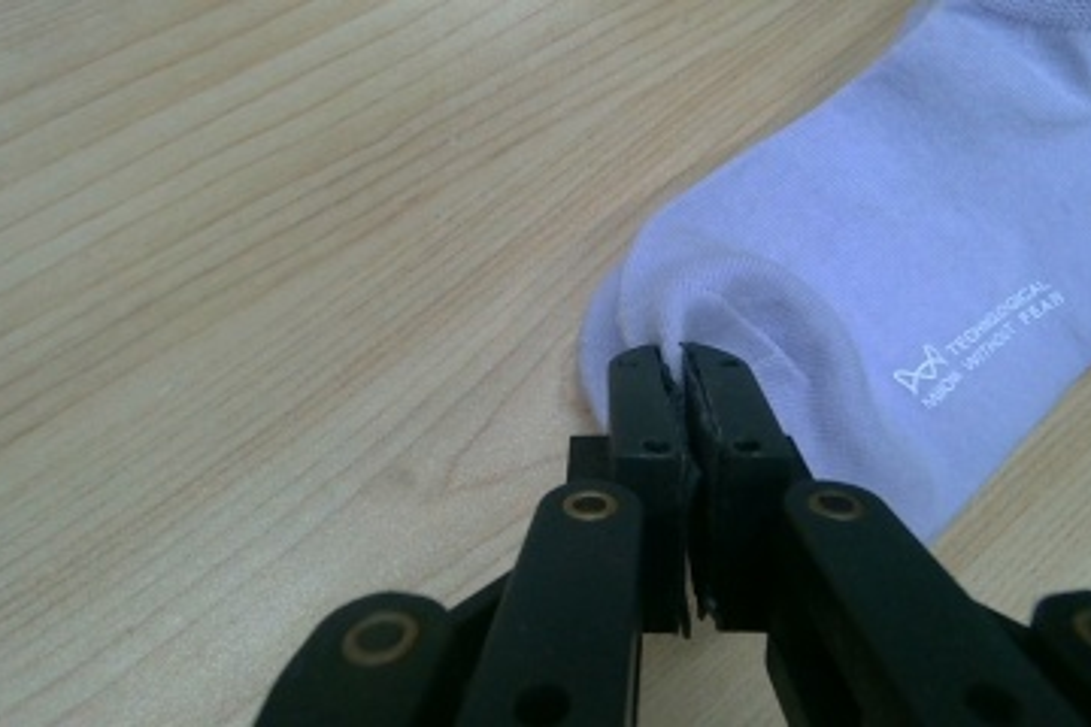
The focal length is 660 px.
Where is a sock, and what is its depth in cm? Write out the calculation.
Location: (922, 255)
Endpoints: (816, 114), (1065, 387)
Size in the image = sqrt((1065 - 816)^2 + (387 - 114)^2) = 369 px
True size ≈ 8.1 cm
Distance = focal length * true size / size in the image = 660 * 8.1 / 369 = 14.5 cm
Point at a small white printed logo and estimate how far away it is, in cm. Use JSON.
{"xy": [916, 374], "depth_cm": 12.4}
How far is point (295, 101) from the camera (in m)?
0.150
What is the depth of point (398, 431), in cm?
12.6
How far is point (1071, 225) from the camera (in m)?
0.148
